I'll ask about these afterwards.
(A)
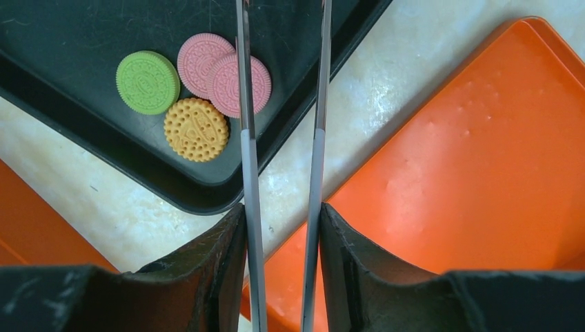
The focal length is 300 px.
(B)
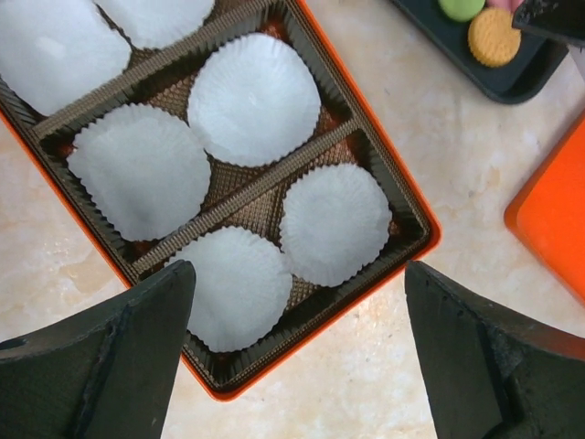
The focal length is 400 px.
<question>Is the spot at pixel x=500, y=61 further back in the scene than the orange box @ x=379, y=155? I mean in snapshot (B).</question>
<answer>yep</answer>
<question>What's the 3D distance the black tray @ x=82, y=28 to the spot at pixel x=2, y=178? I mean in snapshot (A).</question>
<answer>Straight line: 14.4 centimetres.</answer>
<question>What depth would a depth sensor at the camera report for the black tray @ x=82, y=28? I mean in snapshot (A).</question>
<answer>Approximately 21.1 centimetres.</answer>
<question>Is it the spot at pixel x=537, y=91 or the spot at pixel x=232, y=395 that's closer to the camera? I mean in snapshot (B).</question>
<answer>The closer one is the spot at pixel x=232, y=395.</answer>
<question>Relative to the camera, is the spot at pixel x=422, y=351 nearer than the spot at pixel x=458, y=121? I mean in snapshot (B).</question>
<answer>yep</answer>
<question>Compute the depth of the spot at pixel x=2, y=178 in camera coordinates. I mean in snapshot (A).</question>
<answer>24.3 centimetres from the camera.</answer>
